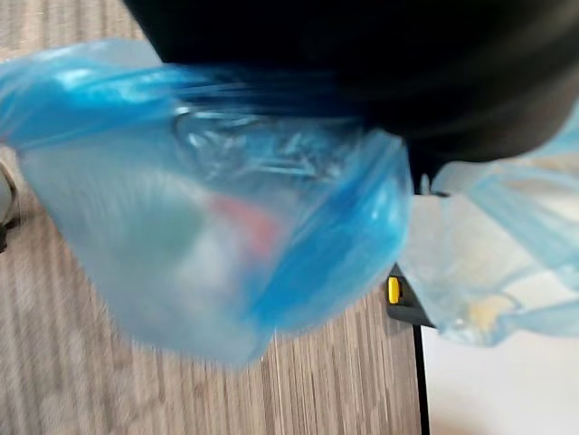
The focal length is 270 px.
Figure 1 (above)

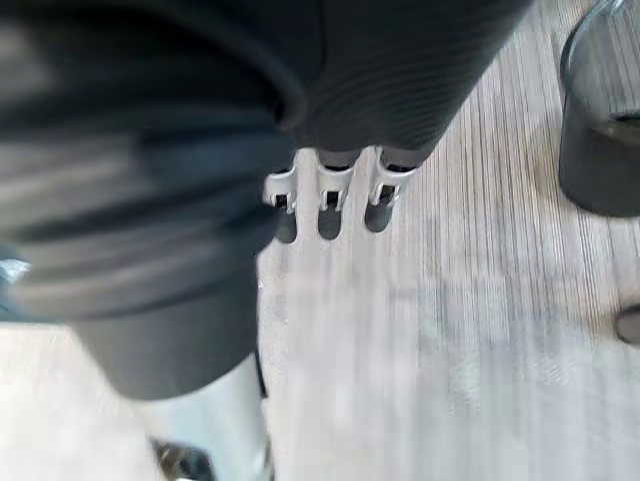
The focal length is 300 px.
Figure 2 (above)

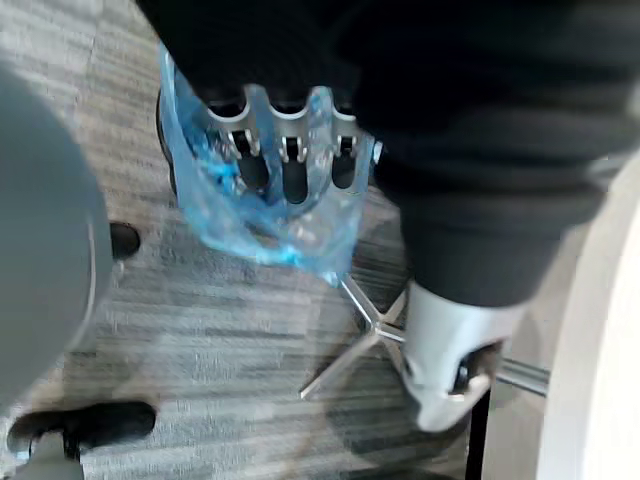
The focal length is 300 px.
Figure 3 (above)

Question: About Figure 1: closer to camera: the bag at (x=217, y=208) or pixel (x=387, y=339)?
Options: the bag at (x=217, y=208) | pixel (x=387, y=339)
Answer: the bag at (x=217, y=208)

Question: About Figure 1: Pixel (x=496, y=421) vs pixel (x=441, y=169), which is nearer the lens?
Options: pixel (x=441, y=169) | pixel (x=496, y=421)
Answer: pixel (x=441, y=169)

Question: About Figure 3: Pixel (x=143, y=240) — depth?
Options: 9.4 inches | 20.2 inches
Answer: 20.2 inches

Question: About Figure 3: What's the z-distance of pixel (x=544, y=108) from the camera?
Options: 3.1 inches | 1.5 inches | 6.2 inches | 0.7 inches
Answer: 1.5 inches

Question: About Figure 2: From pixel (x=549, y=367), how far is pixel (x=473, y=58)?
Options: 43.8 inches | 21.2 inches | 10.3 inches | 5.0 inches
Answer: 21.2 inches

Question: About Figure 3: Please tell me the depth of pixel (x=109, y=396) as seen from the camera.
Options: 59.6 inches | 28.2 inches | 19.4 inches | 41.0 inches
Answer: 19.4 inches

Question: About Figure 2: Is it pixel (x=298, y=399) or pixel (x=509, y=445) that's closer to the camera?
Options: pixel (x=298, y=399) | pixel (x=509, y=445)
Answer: pixel (x=509, y=445)

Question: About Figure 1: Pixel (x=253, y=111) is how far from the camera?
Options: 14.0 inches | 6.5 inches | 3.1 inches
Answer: 3.1 inches

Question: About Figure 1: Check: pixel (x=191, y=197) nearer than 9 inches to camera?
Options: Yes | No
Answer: Yes

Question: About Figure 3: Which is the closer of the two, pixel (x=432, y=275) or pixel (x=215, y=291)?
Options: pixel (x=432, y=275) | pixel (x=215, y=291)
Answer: pixel (x=432, y=275)

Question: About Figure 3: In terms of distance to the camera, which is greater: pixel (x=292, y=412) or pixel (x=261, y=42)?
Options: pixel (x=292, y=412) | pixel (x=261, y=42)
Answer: pixel (x=292, y=412)

